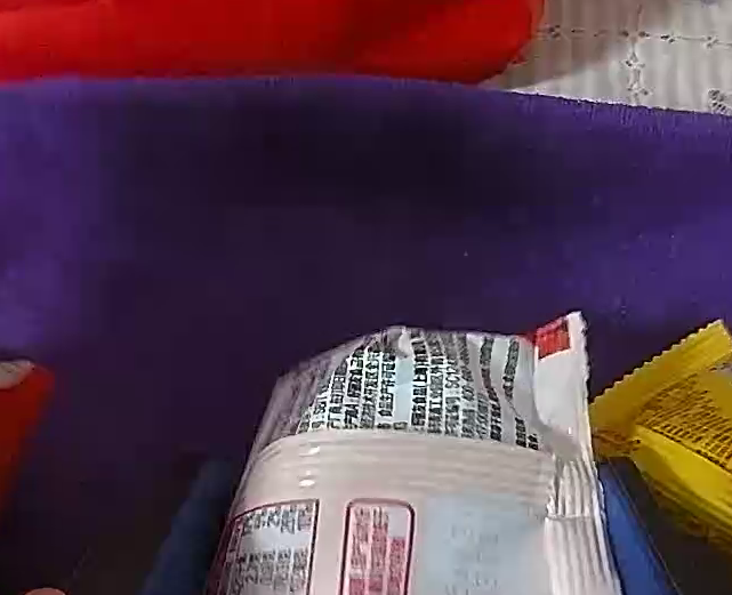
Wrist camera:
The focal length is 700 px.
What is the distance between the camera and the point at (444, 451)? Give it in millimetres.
104 mm
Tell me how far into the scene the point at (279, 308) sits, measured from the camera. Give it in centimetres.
18.2 cm
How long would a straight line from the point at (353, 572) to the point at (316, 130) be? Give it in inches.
4.6 in
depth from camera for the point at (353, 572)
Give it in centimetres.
9.4 cm
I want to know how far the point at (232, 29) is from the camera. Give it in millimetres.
193 mm
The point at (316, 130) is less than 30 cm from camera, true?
Yes
